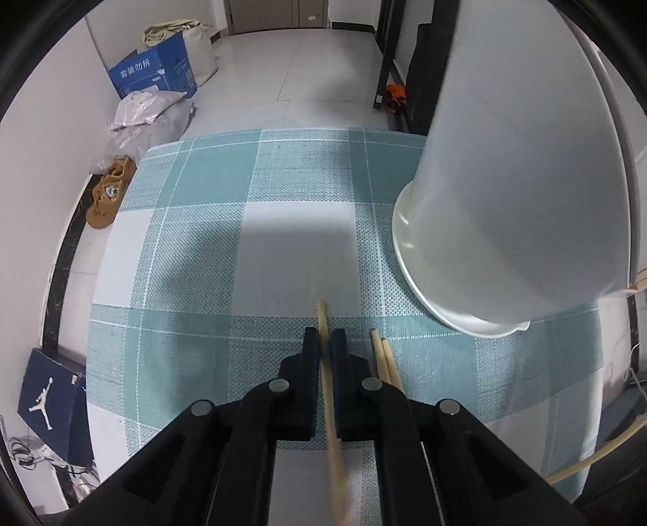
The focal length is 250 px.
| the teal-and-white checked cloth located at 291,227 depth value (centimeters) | 14.9 |
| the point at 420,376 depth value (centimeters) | 12.2 |
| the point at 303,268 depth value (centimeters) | 14.1 |
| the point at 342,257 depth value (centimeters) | 14.4 |
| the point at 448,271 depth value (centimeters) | 10.6 |
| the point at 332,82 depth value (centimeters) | 89.0 |
